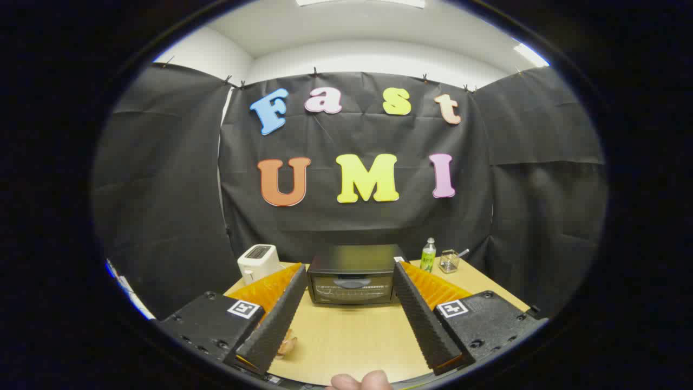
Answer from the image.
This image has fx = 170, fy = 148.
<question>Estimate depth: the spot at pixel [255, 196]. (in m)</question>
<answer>0.892</answer>
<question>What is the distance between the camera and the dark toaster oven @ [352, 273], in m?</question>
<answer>0.479</answer>
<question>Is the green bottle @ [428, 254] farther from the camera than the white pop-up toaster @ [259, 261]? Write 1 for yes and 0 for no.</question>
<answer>1</answer>
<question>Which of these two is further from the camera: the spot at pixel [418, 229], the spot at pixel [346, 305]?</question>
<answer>spot at pixel [418, 229]</answer>
